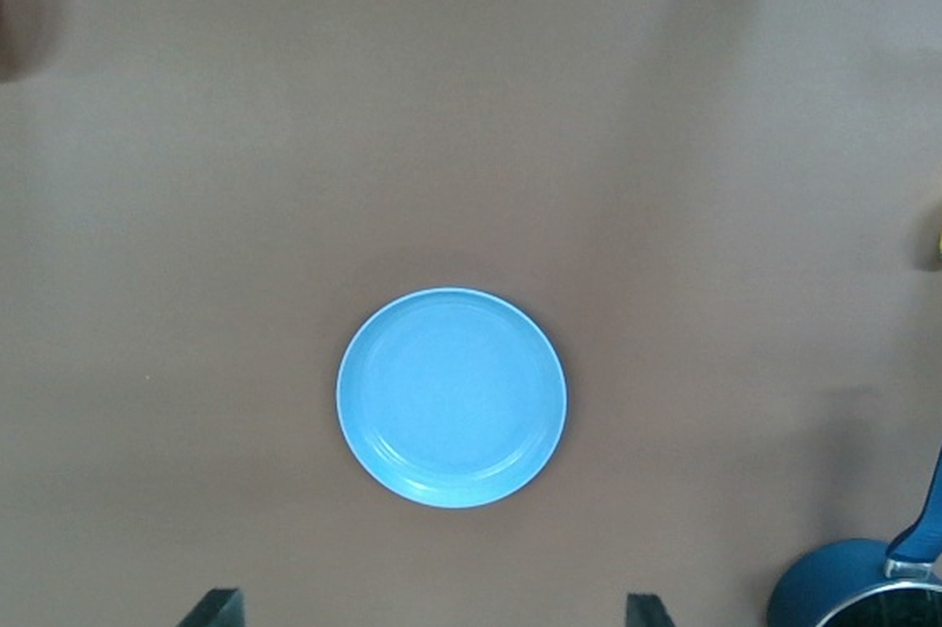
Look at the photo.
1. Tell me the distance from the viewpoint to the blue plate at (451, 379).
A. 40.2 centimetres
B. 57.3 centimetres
B.
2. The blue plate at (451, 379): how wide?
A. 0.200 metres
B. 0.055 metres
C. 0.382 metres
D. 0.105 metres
A.
